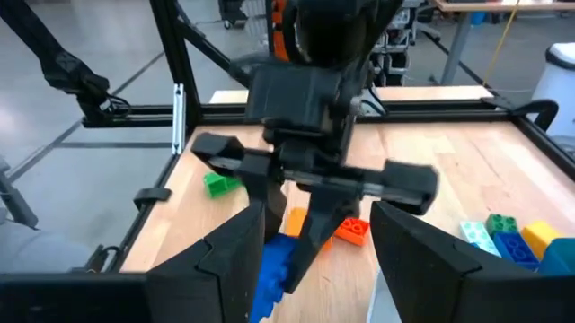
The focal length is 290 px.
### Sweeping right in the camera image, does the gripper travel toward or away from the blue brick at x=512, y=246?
toward

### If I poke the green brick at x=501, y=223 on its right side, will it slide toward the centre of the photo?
yes

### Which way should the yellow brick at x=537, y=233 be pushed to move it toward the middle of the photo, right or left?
left

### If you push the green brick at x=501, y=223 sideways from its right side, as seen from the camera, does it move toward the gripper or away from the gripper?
toward the gripper

